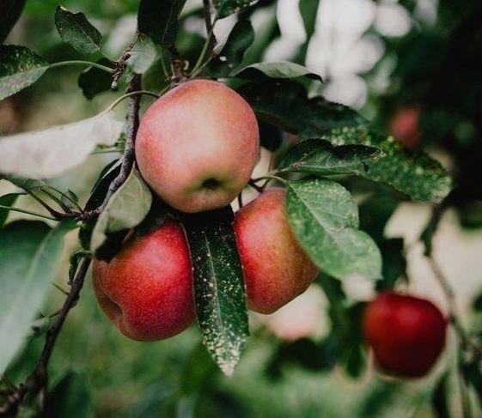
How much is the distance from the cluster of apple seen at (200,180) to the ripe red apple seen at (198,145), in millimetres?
19 millimetres
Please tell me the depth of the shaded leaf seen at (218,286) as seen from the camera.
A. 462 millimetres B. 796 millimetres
A
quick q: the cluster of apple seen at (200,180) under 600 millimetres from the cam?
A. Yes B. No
A
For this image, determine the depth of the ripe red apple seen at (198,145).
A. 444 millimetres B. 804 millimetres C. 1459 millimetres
A
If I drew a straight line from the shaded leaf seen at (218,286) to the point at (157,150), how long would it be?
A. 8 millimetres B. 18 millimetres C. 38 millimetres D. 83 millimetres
D
